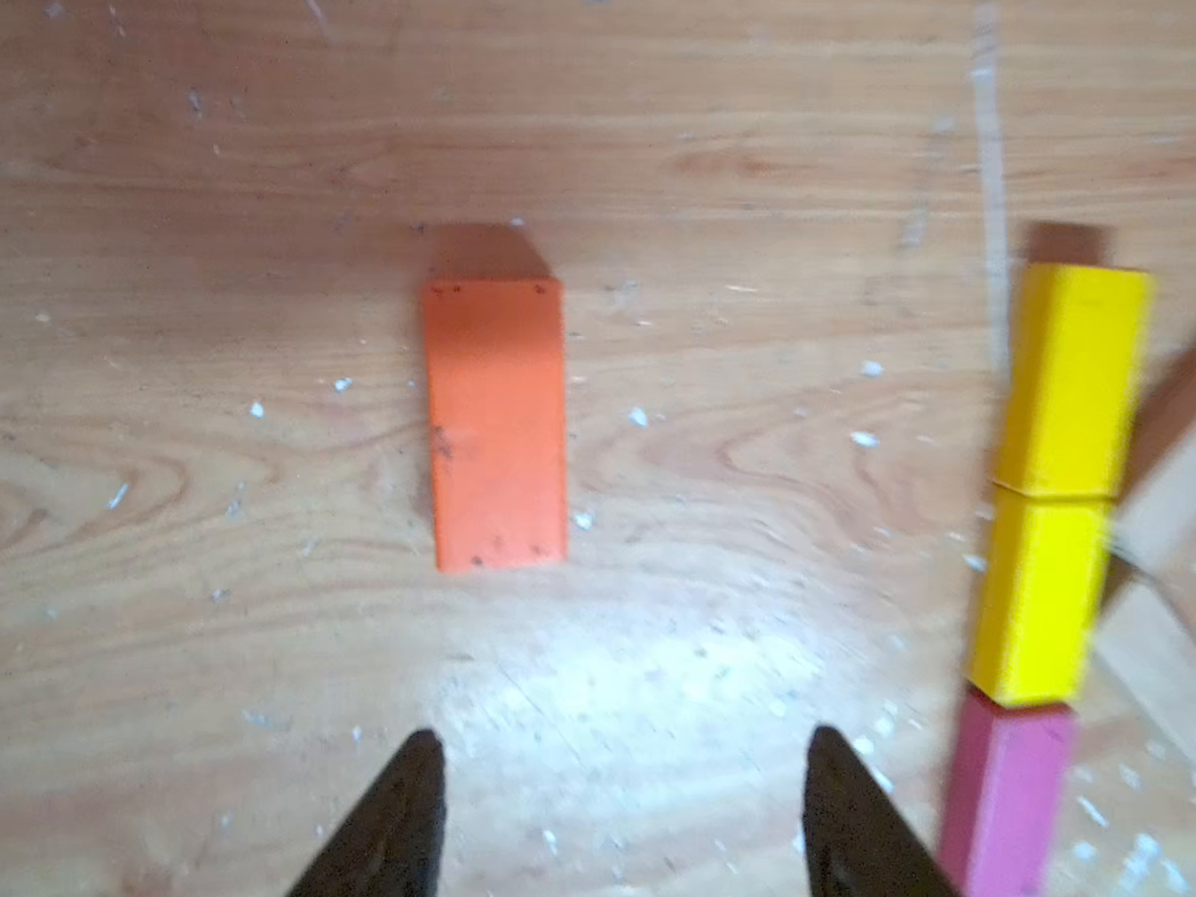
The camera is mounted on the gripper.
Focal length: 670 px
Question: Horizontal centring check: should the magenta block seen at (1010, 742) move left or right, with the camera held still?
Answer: left

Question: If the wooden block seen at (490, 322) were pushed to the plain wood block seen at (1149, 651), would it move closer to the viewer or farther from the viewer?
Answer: farther

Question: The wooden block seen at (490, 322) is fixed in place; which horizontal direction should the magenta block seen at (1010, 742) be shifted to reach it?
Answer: left

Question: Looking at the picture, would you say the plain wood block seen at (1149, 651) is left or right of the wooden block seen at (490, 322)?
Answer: right

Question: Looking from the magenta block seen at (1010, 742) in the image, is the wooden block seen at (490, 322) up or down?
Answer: up

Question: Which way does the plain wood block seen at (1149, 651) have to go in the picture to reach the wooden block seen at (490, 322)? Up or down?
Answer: up

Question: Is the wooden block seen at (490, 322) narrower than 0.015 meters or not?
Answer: nope

